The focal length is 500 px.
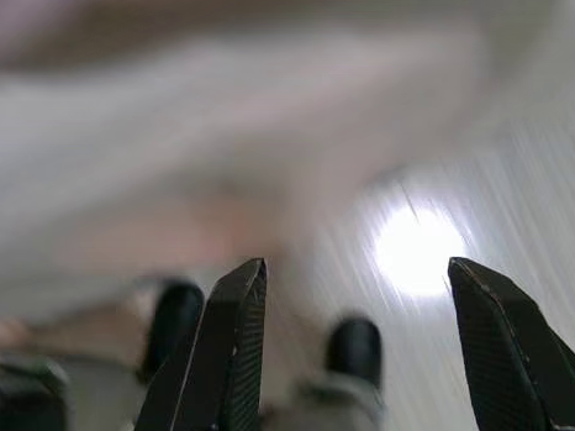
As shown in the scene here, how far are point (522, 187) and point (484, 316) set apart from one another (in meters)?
0.575

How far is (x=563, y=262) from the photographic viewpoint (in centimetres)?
59.1

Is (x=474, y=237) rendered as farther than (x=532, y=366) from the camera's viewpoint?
Yes

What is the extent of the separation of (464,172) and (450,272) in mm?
533

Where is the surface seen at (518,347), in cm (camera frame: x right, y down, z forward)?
(3.5, 2.0, 7.4)

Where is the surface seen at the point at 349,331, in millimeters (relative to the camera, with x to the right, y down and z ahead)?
(73, 136, 585)

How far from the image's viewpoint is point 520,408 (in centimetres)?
7.2

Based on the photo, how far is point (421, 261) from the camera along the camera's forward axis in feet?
2.006

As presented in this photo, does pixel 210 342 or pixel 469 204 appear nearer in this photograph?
pixel 210 342

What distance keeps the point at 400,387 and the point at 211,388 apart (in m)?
0.578

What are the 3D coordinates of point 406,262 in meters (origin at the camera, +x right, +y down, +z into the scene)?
(0.148, 0.058, 0.615)

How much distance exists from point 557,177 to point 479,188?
0.309 feet

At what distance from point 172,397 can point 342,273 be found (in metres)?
0.553

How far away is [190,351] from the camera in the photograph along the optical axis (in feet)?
0.261

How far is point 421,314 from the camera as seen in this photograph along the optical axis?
1.989 ft

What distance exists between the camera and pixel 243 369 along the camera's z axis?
3.26 inches

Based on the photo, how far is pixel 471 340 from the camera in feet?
0.308

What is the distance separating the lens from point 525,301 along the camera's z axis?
0.286ft

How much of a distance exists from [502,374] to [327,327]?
54.6cm

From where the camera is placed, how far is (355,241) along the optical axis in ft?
2.062

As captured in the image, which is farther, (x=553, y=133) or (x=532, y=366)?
(x=553, y=133)
